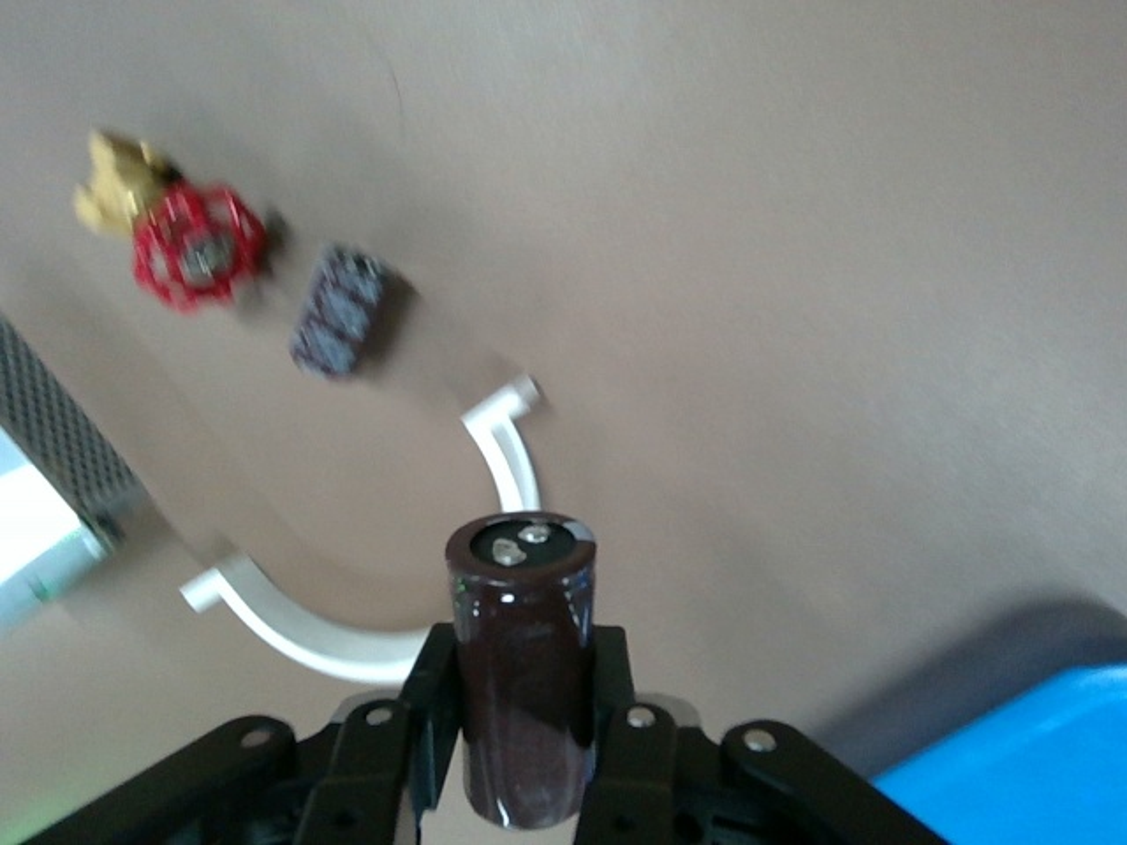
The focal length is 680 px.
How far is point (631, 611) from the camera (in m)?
0.309
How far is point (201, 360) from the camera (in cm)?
30.9
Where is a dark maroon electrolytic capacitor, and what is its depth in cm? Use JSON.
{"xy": [522, 567], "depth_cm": 12.8}
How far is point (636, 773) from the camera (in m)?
0.098
